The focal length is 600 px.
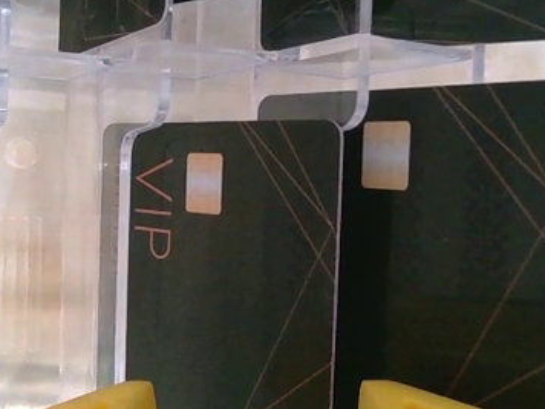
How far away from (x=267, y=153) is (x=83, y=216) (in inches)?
3.25

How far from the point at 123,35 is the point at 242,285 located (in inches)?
2.02

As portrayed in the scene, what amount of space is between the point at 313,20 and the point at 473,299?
51mm

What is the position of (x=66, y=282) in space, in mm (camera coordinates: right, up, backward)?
(-57, -22, -165)

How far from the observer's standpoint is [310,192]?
3.90 inches

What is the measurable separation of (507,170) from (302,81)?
3.6cm

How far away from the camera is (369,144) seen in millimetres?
100

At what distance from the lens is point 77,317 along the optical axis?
0.167 meters

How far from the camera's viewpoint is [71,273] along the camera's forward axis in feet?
0.544

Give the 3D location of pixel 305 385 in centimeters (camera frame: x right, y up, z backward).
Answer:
(0.5, -3.0, -10.1)

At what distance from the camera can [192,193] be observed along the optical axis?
112mm

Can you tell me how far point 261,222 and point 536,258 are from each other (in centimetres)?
4.4

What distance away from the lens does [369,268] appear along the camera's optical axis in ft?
0.329

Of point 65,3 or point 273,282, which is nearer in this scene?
point 273,282

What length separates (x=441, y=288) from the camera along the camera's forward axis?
3.70 inches

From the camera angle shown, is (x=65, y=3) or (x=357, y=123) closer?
(x=357, y=123)

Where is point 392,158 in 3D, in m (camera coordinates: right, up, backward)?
(0.019, 0.007, -0.097)

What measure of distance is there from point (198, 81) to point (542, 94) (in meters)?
0.112

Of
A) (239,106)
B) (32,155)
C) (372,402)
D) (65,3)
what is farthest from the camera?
(239,106)

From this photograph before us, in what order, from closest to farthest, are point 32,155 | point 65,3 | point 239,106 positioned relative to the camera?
point 65,3
point 32,155
point 239,106

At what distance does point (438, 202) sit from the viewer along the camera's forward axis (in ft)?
0.307

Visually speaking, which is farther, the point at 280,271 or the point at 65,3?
the point at 65,3

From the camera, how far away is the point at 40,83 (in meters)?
0.158
